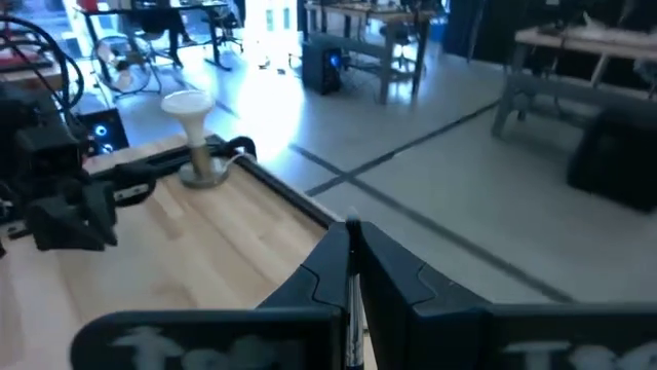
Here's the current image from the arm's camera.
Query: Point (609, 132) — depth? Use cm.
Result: 201.7 centimetres
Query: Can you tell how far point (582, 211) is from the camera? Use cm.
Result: 200.5 centimetres
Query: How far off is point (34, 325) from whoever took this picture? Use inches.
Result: 16.3 inches
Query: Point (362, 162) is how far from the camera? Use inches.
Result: 96.6 inches
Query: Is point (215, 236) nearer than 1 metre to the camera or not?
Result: yes
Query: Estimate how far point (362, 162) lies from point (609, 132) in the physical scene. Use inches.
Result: 60.3 inches
